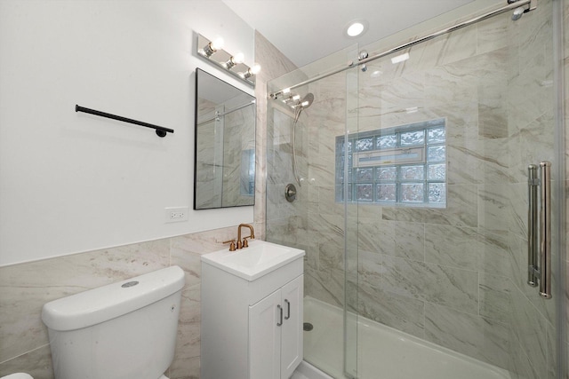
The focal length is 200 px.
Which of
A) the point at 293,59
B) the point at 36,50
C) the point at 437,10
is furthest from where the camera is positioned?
the point at 293,59

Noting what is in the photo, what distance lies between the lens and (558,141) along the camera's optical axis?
815mm

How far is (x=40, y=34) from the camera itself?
0.72 meters

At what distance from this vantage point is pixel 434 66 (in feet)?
4.96

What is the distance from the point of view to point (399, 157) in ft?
5.48

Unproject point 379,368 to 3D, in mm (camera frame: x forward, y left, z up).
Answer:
(1378, -650, -1233)

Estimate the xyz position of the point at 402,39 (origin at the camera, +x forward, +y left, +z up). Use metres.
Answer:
(1.67, -0.98, 1.25)

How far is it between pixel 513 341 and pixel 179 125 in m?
2.37

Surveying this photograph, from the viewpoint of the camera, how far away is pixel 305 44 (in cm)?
180

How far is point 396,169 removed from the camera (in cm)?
168

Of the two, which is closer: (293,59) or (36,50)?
(36,50)

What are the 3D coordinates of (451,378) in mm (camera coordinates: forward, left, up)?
(1310, -1088, -1236)

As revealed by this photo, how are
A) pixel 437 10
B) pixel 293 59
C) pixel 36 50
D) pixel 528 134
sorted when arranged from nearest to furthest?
pixel 36 50, pixel 528 134, pixel 437 10, pixel 293 59

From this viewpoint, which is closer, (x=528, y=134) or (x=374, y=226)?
(x=528, y=134)

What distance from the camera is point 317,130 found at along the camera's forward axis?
1.80 metres

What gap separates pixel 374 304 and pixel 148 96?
2.20 metres

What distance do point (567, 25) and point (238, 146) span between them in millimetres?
1607

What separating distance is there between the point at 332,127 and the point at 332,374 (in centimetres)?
178

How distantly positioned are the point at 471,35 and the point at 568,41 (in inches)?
32.3

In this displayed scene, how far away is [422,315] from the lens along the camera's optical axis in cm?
157

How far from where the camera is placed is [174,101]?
1090mm

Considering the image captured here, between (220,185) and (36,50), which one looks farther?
(220,185)

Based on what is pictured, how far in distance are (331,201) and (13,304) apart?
166cm
